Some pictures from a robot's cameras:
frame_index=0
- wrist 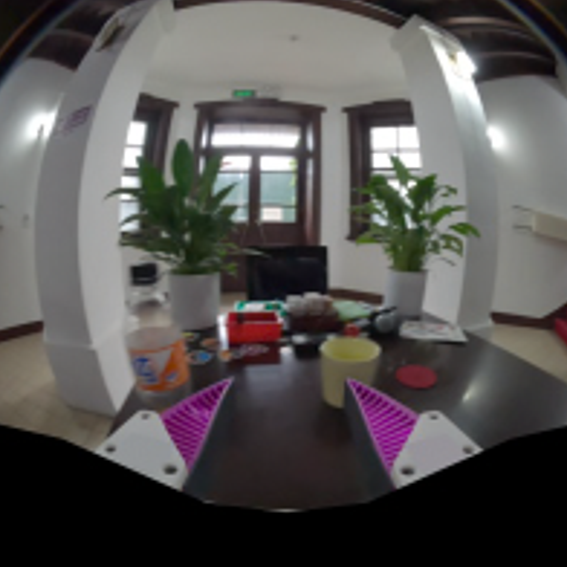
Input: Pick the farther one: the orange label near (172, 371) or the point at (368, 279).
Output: the point at (368, 279)
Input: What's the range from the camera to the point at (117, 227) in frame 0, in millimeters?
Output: 1287 mm
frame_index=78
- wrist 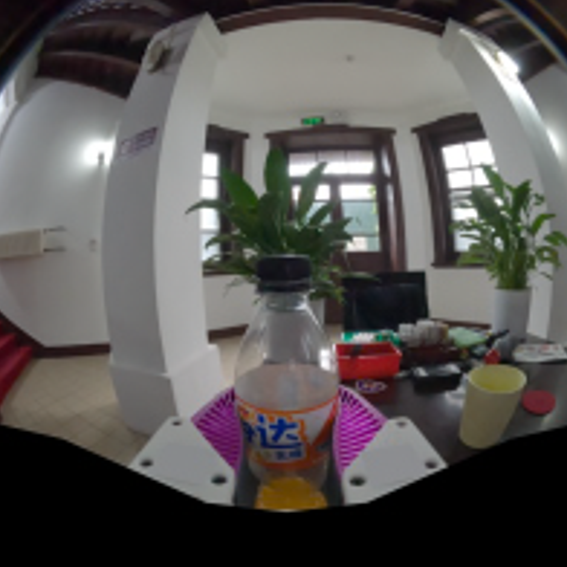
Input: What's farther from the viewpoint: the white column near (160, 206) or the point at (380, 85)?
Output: the point at (380, 85)
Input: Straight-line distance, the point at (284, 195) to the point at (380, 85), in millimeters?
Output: 3187 mm
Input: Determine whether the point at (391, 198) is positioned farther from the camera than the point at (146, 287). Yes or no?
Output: yes
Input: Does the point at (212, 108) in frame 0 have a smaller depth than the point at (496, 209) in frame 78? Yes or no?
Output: no
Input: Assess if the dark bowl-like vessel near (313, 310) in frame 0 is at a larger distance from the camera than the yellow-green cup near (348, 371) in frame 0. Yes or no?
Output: yes
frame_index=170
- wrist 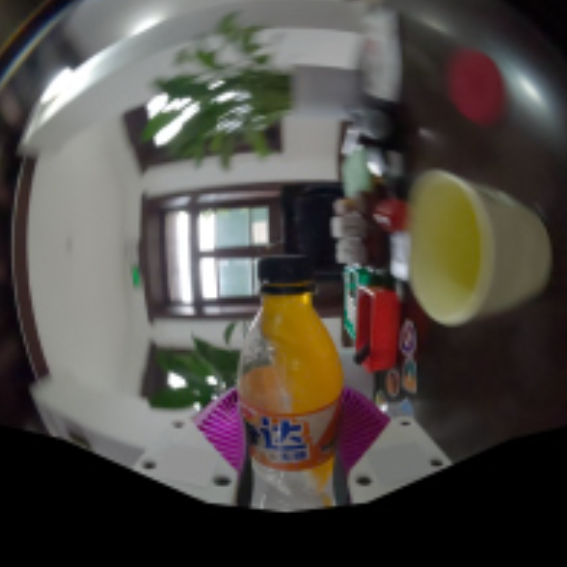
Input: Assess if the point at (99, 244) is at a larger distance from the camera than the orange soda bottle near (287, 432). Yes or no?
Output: yes
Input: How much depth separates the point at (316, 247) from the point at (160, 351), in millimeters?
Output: 2558 mm
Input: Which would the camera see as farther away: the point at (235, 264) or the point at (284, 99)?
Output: the point at (235, 264)
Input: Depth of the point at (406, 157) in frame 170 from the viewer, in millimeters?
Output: 322 mm
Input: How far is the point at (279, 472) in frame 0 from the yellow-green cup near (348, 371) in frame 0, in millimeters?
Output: 174 mm
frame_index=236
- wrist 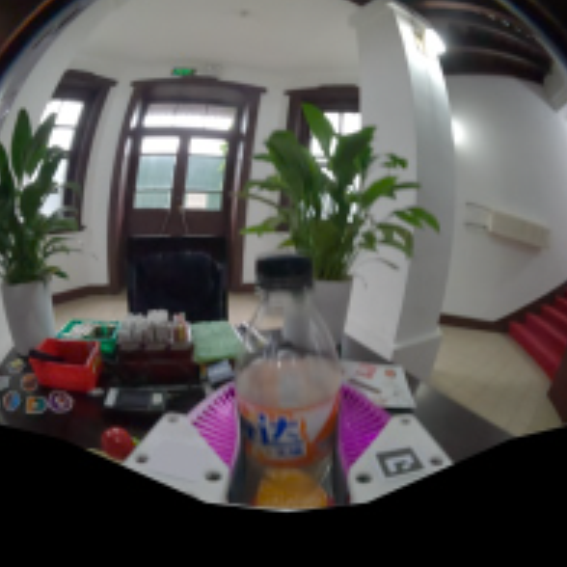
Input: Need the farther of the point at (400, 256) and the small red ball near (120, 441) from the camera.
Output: the point at (400, 256)
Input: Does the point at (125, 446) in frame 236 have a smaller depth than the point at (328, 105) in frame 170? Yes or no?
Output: yes
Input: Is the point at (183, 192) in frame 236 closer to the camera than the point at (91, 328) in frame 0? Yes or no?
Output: no
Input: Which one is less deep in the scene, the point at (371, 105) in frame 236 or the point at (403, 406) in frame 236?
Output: the point at (403, 406) in frame 236
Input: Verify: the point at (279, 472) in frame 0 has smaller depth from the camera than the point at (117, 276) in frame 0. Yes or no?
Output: yes
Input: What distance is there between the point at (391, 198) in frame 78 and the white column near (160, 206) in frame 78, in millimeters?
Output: 3182 mm
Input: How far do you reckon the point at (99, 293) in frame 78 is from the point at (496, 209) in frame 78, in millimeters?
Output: 3410 mm
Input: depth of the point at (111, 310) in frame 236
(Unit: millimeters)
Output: 2369 mm
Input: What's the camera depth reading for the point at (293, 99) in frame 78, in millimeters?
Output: 2879 mm
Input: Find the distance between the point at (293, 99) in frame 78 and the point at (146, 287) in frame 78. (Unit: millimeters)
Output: 3269 mm
